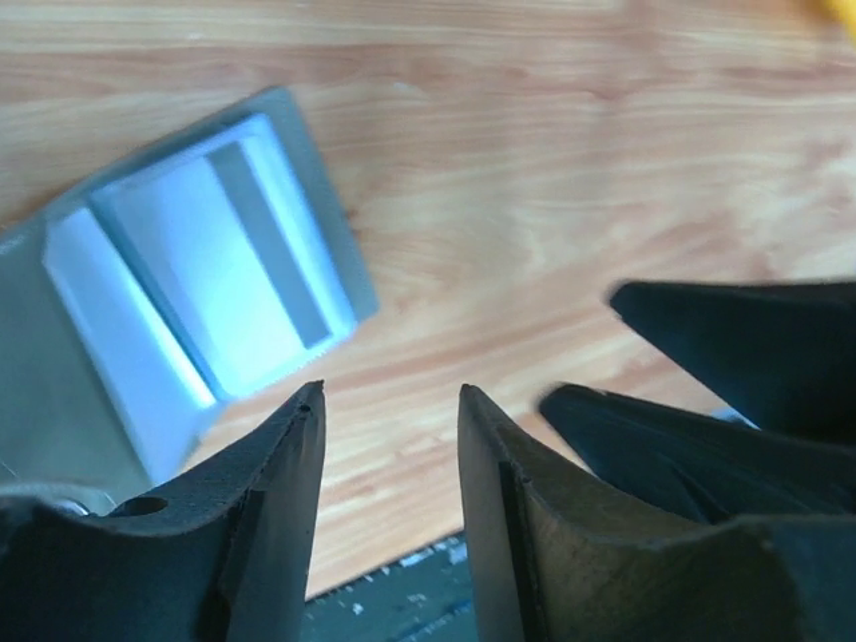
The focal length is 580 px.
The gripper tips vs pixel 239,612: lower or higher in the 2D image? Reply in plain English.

In the 2D image, the gripper tips appear higher than pixel 239,612.

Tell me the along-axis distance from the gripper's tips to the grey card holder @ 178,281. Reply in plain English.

Moving straight along its axis, the tool tip reaches the level of the grey card holder @ 178,281 after 0.062m.

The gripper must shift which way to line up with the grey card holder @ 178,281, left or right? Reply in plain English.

To bring the tool in line with the grey card holder @ 178,281, nudge it left.

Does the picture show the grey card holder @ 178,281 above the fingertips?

Yes.

